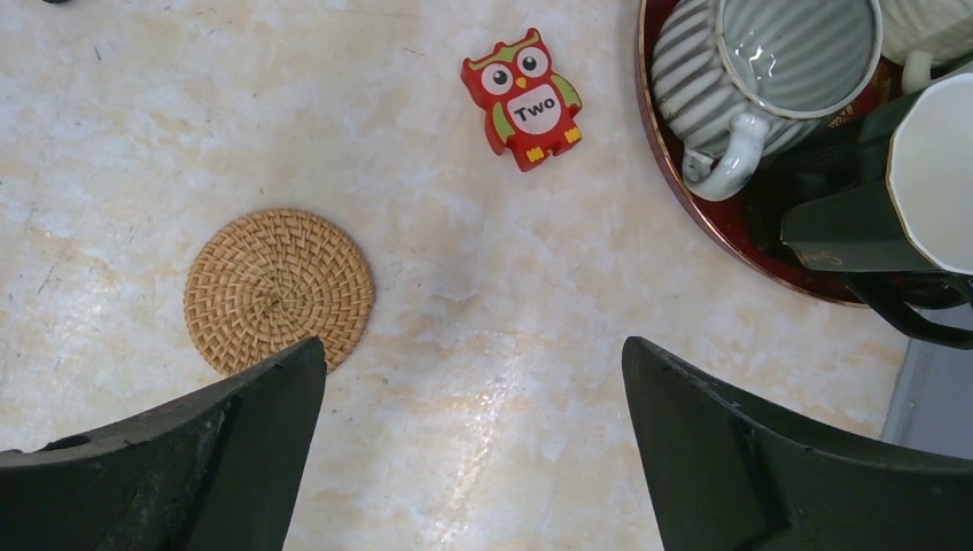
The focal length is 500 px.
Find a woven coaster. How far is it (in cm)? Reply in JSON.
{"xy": [278, 284], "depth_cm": 27.0}
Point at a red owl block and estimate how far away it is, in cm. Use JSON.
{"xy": [528, 100], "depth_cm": 27.9}
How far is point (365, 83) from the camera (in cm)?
28.6
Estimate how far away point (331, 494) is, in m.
0.277
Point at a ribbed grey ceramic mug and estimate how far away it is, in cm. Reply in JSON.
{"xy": [764, 63], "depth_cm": 30.1}
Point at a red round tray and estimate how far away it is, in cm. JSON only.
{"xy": [717, 217], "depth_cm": 29.5}
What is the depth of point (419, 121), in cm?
28.9
